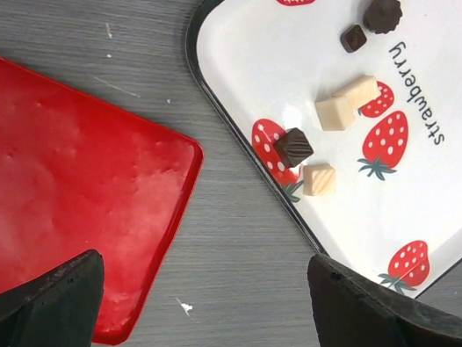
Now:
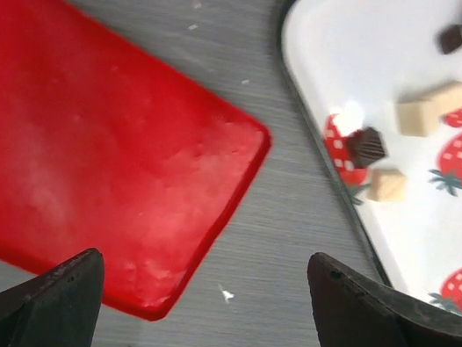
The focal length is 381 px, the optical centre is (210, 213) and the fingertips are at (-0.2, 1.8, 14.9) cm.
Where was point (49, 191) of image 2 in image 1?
out of view
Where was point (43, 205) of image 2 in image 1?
out of view
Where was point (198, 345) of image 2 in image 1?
out of view
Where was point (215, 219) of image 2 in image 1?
[162, 235]
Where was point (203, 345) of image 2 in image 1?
out of view
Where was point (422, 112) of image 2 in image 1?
[339, 108]
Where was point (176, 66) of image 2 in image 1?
[98, 95]
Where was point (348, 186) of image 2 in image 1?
[283, 186]
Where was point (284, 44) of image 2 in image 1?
[199, 60]
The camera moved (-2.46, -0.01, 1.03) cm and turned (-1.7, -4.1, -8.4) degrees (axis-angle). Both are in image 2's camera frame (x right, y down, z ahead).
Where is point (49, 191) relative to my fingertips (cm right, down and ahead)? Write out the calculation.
In image 1: out of view, so can't triangulate
Estimated depth ≈ 30.7 cm
Right of the camera = (x - centre x) · depth / focal length = (49 - 210) · 30.7 / 381 = -13.0 cm
Down from the camera = (y - centre y) · depth / focal length = (191 - 213) · 30.7 / 381 = -1.8 cm
From the fingertips = (right, down, depth) - fingertips = (-13.0, -1.8, 30.7) - (-0.2, 1.8, 14.9) = (-12.8, -3.6, 15.8) cm
Between the fingers? no
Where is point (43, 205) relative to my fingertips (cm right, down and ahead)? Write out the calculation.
In image 1: out of view, so can't triangulate
Estimated depth ≈ 31.0 cm
Right of the camera = (x - centre x) · depth / focal length = (43 - 210) · 31.0 / 381 = -13.6 cm
Down from the camera = (y - centre y) · depth / focal length = (205 - 213) · 31.0 / 381 = -0.7 cm
From the fingertips = (right, down, depth) - fingertips = (-13.6, -0.7, 31.0) - (-0.2, 1.8, 14.9) = (-13.4, -2.5, 16.1) cm
Between the fingers? no
